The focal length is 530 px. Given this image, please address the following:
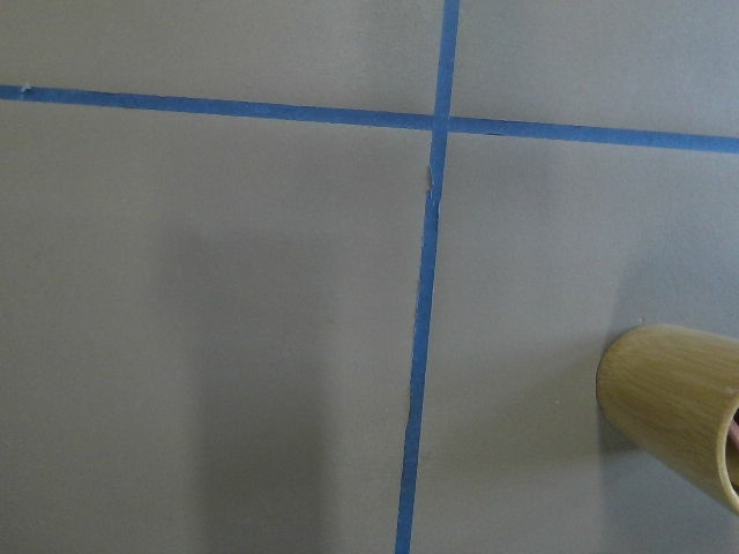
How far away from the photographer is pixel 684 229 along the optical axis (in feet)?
1.155

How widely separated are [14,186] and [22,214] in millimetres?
20

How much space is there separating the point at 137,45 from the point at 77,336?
0.202 meters

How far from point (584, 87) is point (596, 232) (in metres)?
0.096

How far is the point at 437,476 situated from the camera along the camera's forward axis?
1.187 ft

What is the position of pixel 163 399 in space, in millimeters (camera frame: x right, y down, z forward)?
(-142, 86, 366)

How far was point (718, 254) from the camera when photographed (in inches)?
13.85

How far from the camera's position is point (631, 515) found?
359 mm

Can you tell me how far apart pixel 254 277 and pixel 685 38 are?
325mm

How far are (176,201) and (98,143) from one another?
0.066m

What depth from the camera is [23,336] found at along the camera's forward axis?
36.8 cm

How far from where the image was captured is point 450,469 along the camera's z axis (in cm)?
36.1

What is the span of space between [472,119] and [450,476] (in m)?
0.240

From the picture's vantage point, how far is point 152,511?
1.209ft

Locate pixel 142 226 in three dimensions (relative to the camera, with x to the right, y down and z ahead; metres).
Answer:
(-0.155, -0.033, 0.363)

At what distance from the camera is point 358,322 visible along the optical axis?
14.20 inches

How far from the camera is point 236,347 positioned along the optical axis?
364 mm

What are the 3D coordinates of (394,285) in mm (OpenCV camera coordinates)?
(16, 7, 359)
